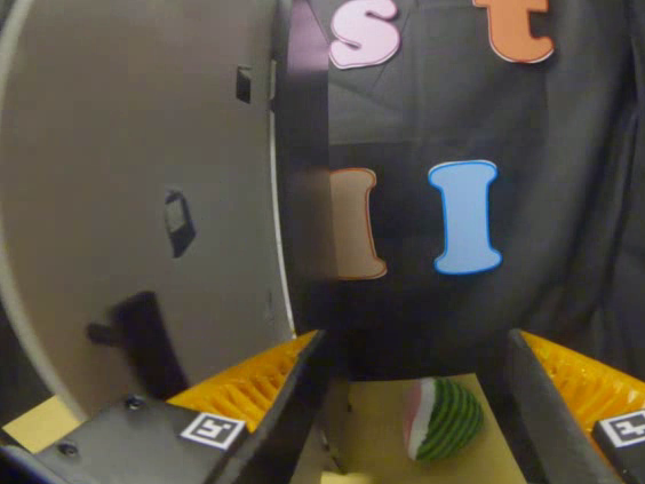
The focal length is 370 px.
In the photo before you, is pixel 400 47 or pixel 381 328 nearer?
pixel 400 47

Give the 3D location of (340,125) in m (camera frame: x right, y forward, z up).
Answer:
(0.035, 0.900, 0.332)

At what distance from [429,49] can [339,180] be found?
1.437 ft

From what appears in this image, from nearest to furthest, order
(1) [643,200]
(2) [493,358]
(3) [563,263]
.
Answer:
(1) [643,200] < (3) [563,263] < (2) [493,358]

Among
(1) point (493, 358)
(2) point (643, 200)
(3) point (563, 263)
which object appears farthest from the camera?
(1) point (493, 358)

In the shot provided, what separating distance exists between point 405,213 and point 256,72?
0.615 m

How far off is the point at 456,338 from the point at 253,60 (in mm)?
888

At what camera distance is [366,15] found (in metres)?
0.803

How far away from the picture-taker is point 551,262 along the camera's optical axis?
77.2 cm

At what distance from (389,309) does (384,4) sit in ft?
3.053

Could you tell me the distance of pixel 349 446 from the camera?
0.709 m

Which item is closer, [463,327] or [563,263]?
[563,263]

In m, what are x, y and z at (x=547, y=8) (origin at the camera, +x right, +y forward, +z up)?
(0.521, 0.628, 0.664)

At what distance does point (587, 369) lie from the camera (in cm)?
9.3

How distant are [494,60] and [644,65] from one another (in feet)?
1.270

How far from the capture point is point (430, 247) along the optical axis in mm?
891

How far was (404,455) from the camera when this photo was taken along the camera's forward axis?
0.655 meters

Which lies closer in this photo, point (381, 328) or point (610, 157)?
point (610, 157)

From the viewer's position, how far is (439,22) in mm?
742

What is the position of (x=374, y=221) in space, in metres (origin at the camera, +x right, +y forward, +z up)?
(0.128, 0.926, 0.058)

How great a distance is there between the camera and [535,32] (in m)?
0.664

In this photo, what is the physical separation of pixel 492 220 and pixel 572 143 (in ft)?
0.948

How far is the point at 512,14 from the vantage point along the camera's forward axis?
2.189 feet
